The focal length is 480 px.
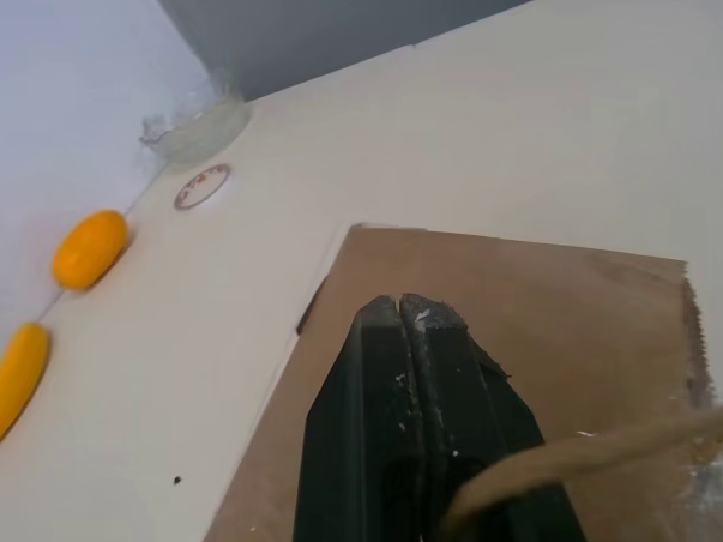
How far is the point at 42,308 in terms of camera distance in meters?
0.55

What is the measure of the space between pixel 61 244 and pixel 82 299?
0.218 feet

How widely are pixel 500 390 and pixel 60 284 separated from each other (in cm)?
58.5

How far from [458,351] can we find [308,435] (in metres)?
0.03

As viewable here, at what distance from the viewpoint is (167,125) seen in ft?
2.32

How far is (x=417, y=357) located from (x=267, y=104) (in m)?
0.68

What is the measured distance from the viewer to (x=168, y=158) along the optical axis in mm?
645

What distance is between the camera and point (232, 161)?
597 mm

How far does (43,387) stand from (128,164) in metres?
0.33

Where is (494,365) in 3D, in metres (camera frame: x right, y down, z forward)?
(0.020, 0.014, 0.070)

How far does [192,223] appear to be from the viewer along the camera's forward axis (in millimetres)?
528

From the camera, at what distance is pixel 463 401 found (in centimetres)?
6.3

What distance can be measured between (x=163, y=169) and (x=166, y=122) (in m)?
0.07

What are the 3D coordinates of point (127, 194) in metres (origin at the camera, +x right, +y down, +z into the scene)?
(-0.322, -0.105, 0.648)

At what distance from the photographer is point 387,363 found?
68mm

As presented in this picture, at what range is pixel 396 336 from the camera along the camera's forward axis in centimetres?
7.4

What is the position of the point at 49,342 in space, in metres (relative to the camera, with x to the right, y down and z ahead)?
(-0.331, 0.076, 0.497)

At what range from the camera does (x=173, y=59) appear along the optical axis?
725 millimetres
